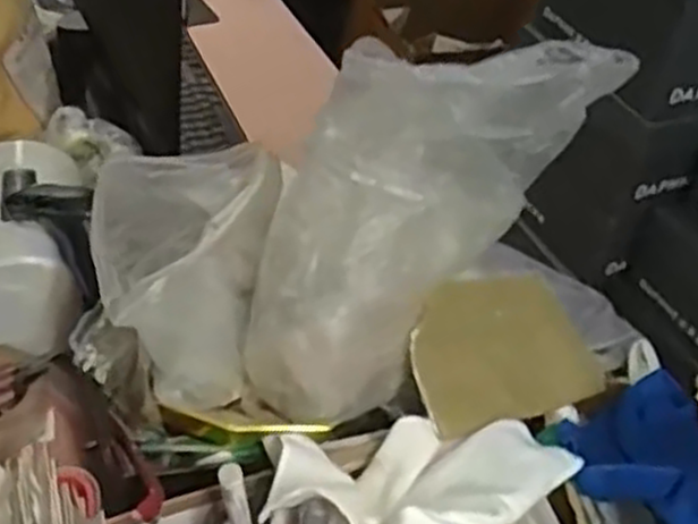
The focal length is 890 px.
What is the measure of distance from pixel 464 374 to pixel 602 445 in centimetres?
11.4

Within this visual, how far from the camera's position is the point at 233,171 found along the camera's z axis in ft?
2.271

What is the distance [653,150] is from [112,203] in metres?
0.446

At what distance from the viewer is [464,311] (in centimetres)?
71.8

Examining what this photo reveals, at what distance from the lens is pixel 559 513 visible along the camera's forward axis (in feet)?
2.154

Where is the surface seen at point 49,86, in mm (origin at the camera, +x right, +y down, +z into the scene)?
(-337, -196, 965)

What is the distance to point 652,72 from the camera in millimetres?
702

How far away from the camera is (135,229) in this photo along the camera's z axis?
652 mm

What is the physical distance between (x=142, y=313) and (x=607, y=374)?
1.299 feet

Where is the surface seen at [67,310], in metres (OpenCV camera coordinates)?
(-0.249, 0.042, 0.776)

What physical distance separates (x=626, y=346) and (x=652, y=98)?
0.209 meters

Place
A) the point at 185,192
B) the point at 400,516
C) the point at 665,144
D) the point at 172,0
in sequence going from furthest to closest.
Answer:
the point at 172,0
the point at 665,144
the point at 185,192
the point at 400,516

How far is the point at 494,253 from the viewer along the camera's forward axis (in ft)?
2.515

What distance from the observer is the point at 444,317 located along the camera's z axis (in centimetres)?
71.2

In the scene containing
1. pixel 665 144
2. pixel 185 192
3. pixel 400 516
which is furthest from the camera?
pixel 665 144

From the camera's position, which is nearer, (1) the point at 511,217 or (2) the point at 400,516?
(2) the point at 400,516

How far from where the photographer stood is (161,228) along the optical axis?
0.669 metres

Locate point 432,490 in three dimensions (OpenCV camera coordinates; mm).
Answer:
(56, 156, 634)

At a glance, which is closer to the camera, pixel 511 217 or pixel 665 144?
pixel 511 217

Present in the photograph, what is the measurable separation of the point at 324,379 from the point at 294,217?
0.387ft

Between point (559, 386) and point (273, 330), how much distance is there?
256 mm

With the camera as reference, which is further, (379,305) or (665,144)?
(665,144)

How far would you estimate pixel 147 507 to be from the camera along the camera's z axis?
0.548 meters
